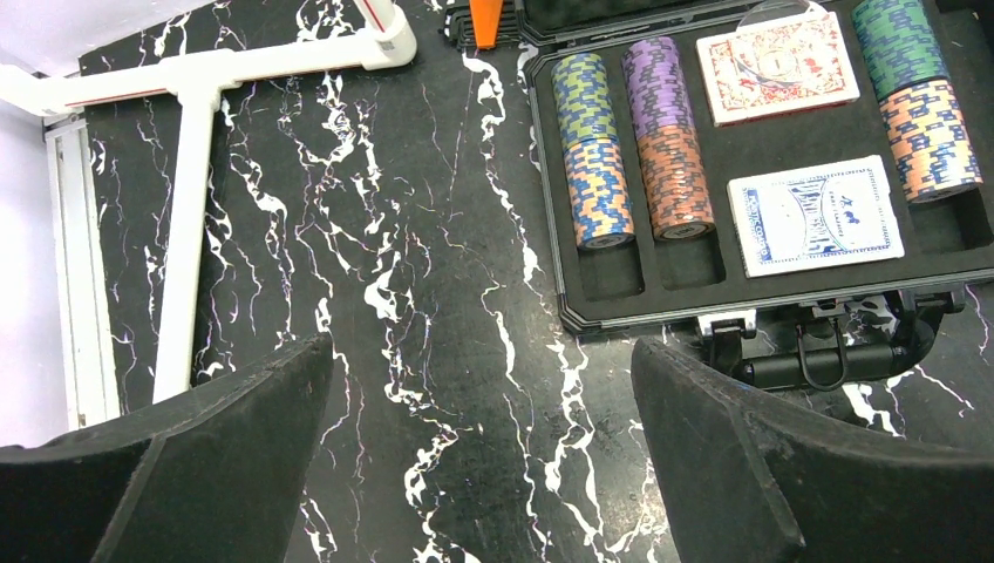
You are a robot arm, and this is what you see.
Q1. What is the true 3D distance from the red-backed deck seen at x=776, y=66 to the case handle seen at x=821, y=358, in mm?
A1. about 197 millimeters

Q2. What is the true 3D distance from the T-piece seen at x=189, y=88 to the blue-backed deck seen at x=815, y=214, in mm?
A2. about 519 millimeters

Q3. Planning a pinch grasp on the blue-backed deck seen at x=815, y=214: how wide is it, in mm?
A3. about 65 millimeters

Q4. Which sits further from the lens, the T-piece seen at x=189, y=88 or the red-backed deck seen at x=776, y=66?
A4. the T-piece

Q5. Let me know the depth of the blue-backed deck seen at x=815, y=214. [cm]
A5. about 31.7 centimeters

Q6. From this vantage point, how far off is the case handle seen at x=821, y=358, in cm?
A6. about 33.3 centimeters

